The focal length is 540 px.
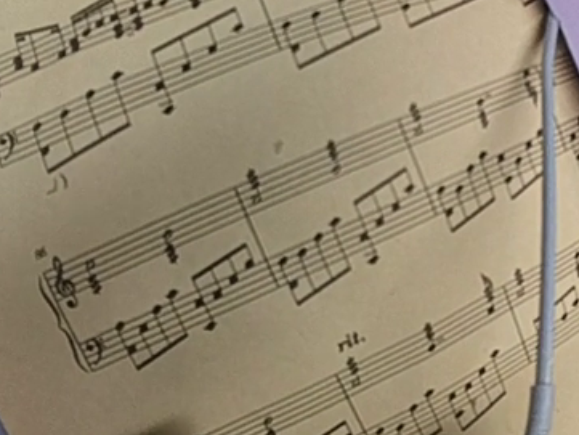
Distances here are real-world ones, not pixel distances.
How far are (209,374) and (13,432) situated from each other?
0.163 feet

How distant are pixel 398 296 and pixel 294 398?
0.109ft

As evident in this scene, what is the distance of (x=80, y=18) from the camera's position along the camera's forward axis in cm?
11.0

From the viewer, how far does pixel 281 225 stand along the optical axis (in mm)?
116

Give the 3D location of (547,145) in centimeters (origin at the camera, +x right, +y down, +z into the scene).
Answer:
(6.2, -1.7, 12.0)

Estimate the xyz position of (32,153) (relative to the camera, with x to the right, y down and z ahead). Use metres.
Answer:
(-0.056, -0.013, 0.109)

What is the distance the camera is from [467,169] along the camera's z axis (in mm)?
120

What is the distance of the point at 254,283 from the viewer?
0.378 ft

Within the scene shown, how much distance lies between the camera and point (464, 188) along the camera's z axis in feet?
0.396

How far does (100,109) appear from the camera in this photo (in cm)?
11.1

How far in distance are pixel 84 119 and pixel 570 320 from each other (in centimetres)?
12.7

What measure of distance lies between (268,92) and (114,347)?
0.211ft

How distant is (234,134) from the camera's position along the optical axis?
115mm

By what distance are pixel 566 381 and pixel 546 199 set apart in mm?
50

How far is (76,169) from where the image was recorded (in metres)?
0.110

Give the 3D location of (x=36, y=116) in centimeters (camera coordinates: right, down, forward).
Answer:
(-5.6, -2.1, 10.9)

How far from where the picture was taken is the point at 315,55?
4.57 inches

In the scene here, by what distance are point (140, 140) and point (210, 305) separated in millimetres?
38
